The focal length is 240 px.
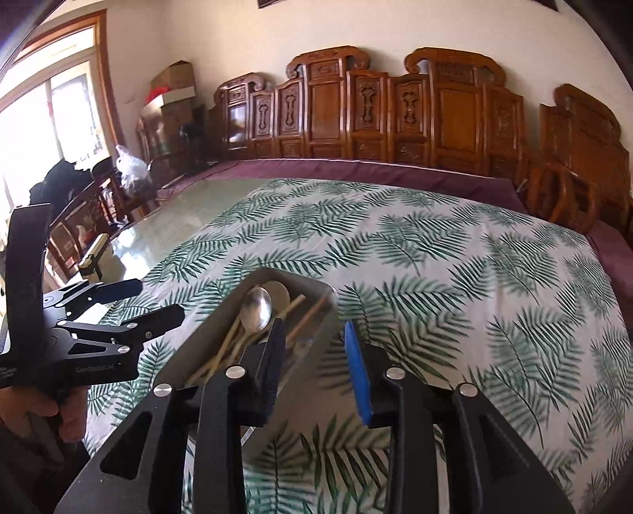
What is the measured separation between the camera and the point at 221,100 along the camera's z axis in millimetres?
1429

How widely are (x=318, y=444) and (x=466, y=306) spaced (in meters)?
0.244

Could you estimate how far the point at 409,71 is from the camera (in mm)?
840

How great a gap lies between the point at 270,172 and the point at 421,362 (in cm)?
115.8

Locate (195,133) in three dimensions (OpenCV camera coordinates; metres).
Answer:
(-0.890, -0.996, 1.461)

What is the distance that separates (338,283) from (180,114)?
1.961 m

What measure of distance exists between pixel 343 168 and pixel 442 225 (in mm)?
757

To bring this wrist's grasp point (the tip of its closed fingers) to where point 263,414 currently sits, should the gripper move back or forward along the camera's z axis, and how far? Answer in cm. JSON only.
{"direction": "back", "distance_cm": 6.2}

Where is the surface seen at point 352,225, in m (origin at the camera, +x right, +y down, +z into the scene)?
(0.070, -0.079, 0.454)

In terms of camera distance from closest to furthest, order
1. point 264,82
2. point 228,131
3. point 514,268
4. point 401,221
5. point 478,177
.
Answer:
point 514,268 → point 401,221 → point 478,177 → point 264,82 → point 228,131

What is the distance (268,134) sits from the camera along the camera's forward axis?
1.388 metres

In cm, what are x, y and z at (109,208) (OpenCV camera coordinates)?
(-134.2, -38.1, 113.4)

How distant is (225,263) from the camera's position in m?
0.410

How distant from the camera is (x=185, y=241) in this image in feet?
1.663

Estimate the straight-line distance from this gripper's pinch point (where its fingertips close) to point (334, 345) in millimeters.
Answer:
146

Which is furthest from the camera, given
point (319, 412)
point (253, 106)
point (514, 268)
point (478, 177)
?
point (253, 106)

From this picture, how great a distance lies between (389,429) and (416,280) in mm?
206

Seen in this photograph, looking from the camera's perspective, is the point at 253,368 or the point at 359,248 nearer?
the point at 253,368

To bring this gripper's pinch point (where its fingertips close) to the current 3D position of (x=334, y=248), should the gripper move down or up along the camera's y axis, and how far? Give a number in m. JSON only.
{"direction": "up", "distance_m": 0.066}

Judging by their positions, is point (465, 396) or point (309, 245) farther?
point (309, 245)

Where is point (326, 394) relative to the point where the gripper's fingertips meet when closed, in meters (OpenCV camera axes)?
(0.010, 0.091, 0.091)

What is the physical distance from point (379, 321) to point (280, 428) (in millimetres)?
166

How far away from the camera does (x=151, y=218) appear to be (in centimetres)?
69.1

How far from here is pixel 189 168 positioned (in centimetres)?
154.8

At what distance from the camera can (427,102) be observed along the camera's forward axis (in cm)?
87.8

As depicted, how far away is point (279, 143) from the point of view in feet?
4.514

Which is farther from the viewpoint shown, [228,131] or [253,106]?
[228,131]
